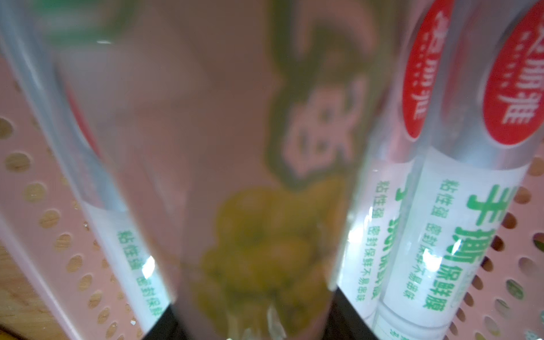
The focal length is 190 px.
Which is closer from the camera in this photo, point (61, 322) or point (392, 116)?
point (392, 116)

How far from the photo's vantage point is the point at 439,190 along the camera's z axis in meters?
0.098

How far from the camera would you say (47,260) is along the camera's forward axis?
0.317ft

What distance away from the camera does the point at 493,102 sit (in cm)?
7.8

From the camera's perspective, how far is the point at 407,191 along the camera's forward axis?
0.343 ft

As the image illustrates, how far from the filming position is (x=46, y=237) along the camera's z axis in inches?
3.75

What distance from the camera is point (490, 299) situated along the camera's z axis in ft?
0.379

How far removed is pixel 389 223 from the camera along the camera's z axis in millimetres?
105

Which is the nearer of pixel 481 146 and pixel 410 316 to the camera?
pixel 481 146

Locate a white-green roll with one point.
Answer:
[264, 177]

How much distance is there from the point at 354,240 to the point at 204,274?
0.084 metres

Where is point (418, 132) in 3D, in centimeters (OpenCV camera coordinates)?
(6.5, -1.6, 8.8)

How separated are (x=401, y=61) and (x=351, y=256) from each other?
9.6 cm

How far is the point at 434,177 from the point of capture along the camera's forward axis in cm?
9.7

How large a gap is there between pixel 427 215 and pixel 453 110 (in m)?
0.052

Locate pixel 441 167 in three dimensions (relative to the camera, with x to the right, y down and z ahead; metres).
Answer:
(0.081, -0.001, 0.094)

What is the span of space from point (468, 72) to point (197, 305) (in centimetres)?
13.1

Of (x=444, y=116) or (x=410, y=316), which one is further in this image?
(x=410, y=316)
